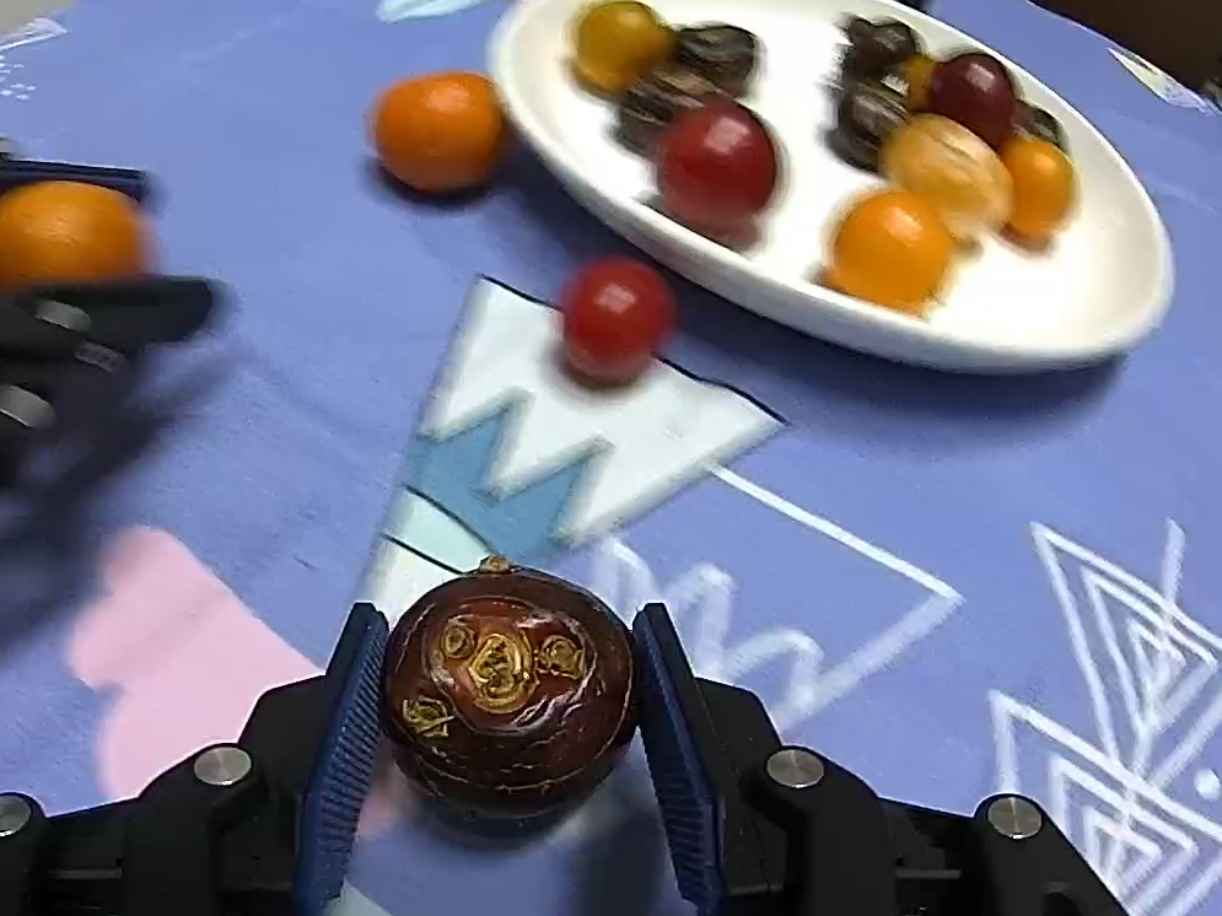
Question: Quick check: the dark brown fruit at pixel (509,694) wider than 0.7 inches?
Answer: yep

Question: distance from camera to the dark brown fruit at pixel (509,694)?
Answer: around 10.3 centimetres

